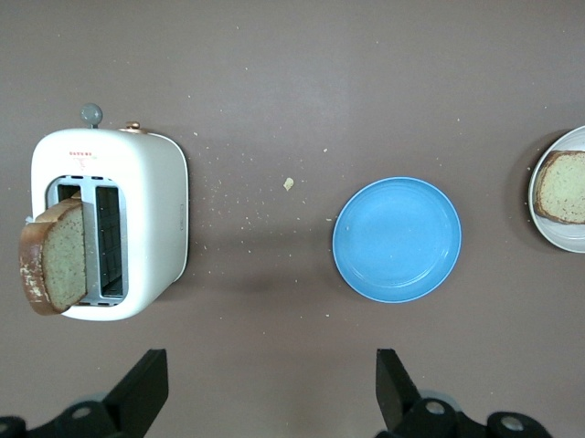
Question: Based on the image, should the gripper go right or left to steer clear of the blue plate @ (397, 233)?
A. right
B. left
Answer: B.

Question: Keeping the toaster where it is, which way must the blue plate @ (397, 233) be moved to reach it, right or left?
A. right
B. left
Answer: B.

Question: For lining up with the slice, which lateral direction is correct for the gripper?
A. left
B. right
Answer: A.

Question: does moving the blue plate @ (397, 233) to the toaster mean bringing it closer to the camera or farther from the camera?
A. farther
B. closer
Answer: B.

